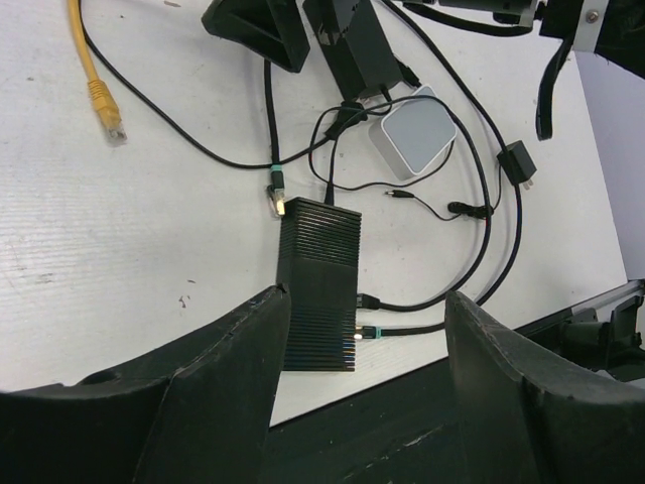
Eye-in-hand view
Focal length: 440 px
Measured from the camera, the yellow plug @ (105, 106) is twenty-nine centimetres away.
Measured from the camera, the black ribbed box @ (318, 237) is thirty-seven centimetres away.
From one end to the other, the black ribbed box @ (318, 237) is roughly fourteen centimetres.
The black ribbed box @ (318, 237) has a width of seven centimetres.
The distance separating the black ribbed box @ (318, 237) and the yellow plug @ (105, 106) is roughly eighteen centimetres.
